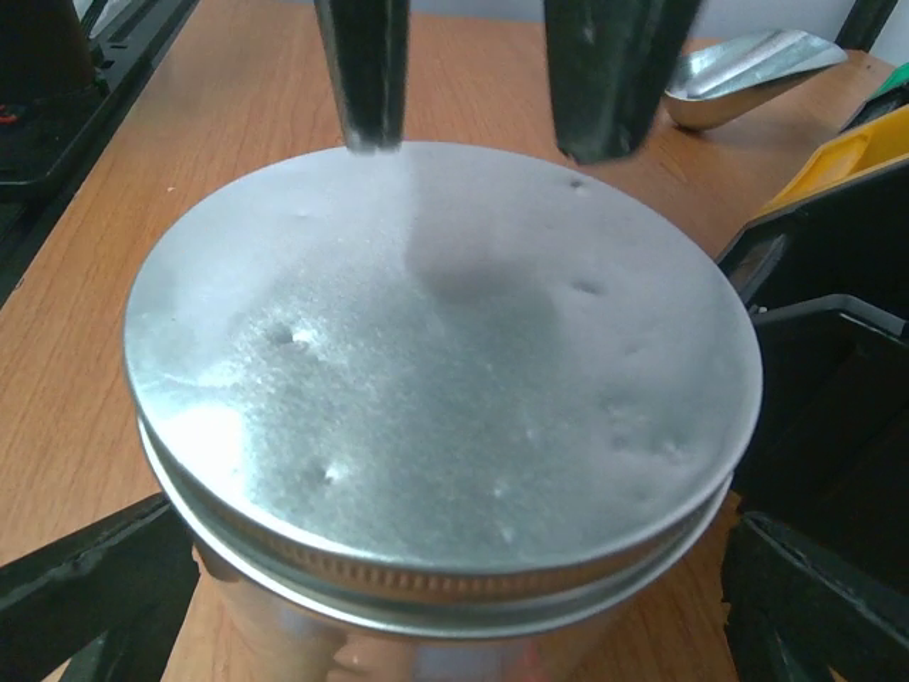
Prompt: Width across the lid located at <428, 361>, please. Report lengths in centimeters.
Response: ~7.5cm

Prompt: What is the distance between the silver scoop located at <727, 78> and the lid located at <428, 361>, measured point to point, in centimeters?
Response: ~40.7cm

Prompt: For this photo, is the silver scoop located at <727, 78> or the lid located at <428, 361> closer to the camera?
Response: the lid

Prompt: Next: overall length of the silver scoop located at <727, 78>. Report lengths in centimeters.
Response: ~10.2cm

